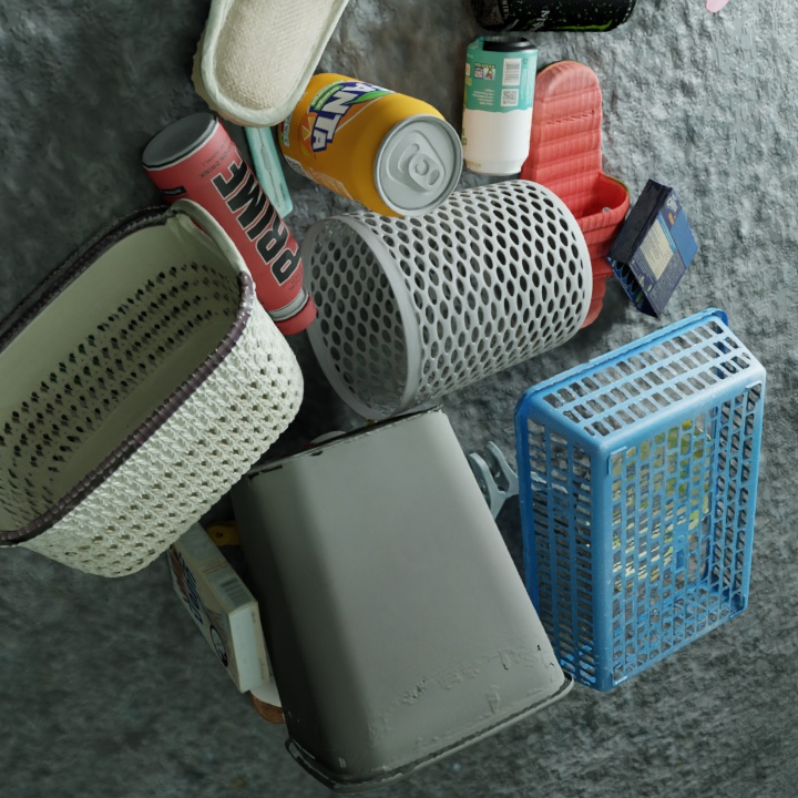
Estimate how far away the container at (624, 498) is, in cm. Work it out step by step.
Edge pixels: (640, 338), (638, 674)
True size parallel to the image plane ≈ 33.4 cm
Size in pixels = √((640 − 638)² + (674 − 338)²) = 336 px
Focal length ≈ 1020 px
Depth = focal length × true size / size in pixels = 1020 × 33.4 / 336 = 101.4 cm
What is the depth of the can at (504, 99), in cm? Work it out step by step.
Edge pixels: (504, 36), (490, 175)
True size parallel to the image plane ≈ 11.2 cm
Size in pixels = √((504 − 490)² + (175 − 36)²) = 140 px
Depth = focal length × true size / size in pixels = 1020 × 11.2 / 140 = 81.6 cm
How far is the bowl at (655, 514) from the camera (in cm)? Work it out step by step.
Edge pixels: (671, 427), (671, 590)
True size parallel to the image plane ≈ 17.7 cm
Size in pixels = 590 − 427 = 163 px
Depth = focal length × true size / size in pixels = 1020 × 17.7 / 163 = 110.8 cm
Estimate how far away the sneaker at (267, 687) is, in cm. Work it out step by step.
Edge pixels: (327, 432), (263, 717)
True size parallel to the image plane ≈ 26.0 cm
Size in pixels = √((327 − 263)² + (717 − 432)²) = 292 px
Depth = focal length × true size / size in pixels = 1020 × 26.0 / 292 = 90.8 cm
